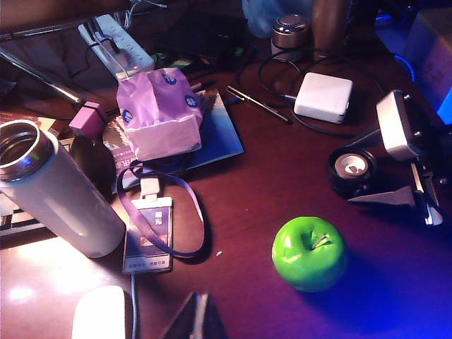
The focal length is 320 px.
Query: How far forward of the tool tip is the pink bag at x=157, y=102, along the tool axis?
Result: 0.372 metres
Query: How far forward of the tool tip is the apple at x=308, y=250, along the tool axis?
Result: 0.189 metres
Query: How far forward of the tool tip is the purple lanyard at x=142, y=222, along the tool axis?
Result: 0.280 metres
Query: Check whether the end effector's approach axis comes within 0.05 metres of the pink bag at x=157, y=102. (Y/N)
Result: N
Query: Should the TCP slide left or right to align with the purple lanyard at x=142, y=222?
Result: Left
